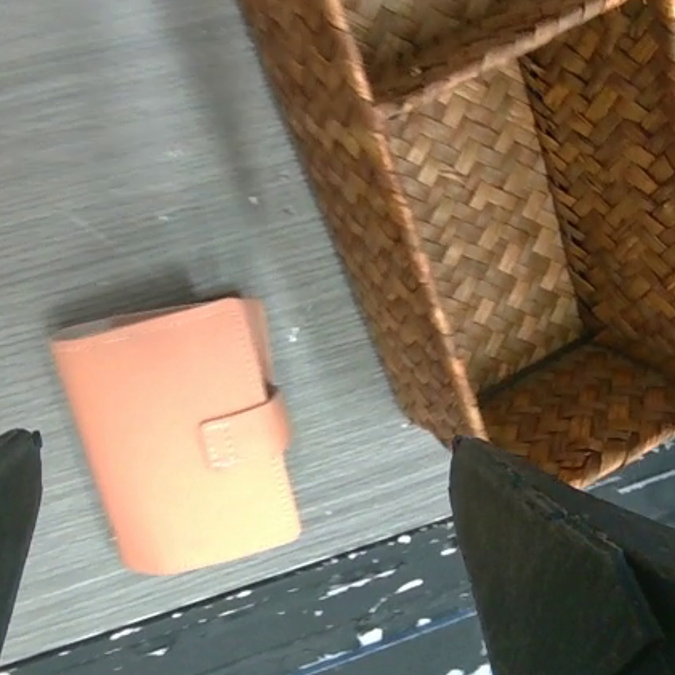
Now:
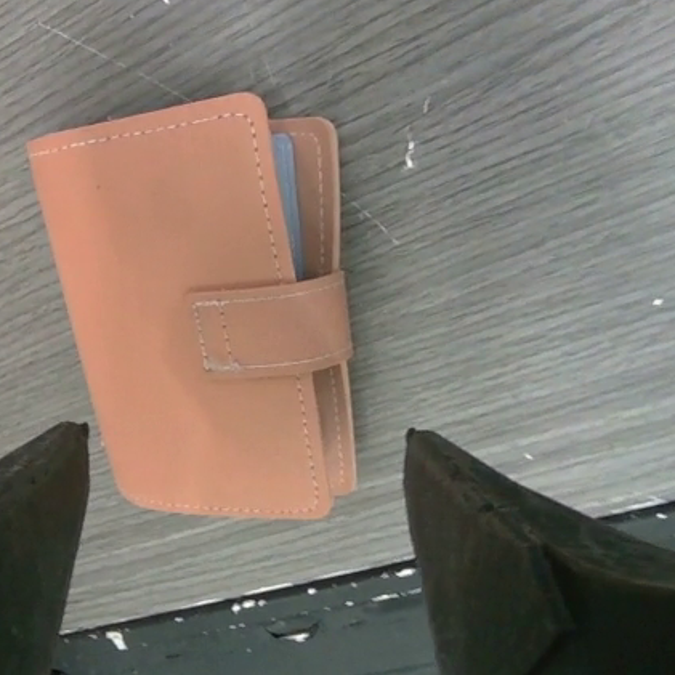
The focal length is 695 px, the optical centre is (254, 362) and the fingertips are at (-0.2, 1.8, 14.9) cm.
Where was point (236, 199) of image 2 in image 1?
[231, 361]
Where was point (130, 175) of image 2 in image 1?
[153, 356]
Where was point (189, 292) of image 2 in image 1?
[201, 422]
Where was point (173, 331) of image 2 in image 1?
[188, 448]
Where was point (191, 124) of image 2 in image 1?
[198, 320]
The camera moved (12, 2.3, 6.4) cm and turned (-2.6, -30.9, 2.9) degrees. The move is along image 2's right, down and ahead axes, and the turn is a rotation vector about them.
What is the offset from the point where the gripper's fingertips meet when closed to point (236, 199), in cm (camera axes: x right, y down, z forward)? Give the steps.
Match in image 1: (231, 361)
Lens distortion: small
Without the rotation = (231, 361) rotated by (2.6, 30.9, -2.9) degrees = (638, 317)
Shift in x = 638 - 236 = 402 px
Pixels from centre = 638 - 254 = 384 px
Depth = (focal length * move right - pixels from centre * move ahead) / shift = (695 * 12 - 384 * 6.4) / 402 = (8340 - 2457.6) / 402 = 5882.4 / 402 = 14.6 cm
Right of the camera = (x - centre x) * depth / focal length = (236 - 254) * 14.6 / 695 = -0.4 cm
Down from the camera = (y - centre y) * depth / focal length = (199 - 362) * 14.6 / 695 = -3.4 cm
From the fingertips = (right, down, depth) - fingertips = (-0.4, -3.4, 14.6) - (-0.2, 1.8, 14.9) = (-0.2, -5.2, -0.3) cm
Is that point where the fingertips would close? no
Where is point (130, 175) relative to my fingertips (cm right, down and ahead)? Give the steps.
Match in image 1: (153, 356)
Lens distortion: small
Without the rotation = (153, 356) rotated by (2.6, 30.9, -2.9) degrees = (543, 317)
Shift in x = 543 - 130 = 413 px
Pixels from centre = 543 - 254 = 289 px
Depth = (focal length * move right - pixels from centre * move ahead) / shift = (695 * 12 - 289 * 6.4) / 413 = (8340 - 1849.6) / 413 = 6490.4 / 413 = 15.7 cm
Right of the camera = (x - centre x) * depth / focal length = (130 - 254) * 15.7 / 695 = -2.8 cm
Down from the camera = (y - centre y) * depth / focal length = (175 - 362) * 15.7 / 695 = -4.2 cm
From the fingertips = (right, down, depth) - fingertips = (-2.8, -4.2, 15.7) - (-0.2, 1.8, 14.9) = (-2.6, -6.0, 0.8) cm
Is that point where the fingertips would close? no
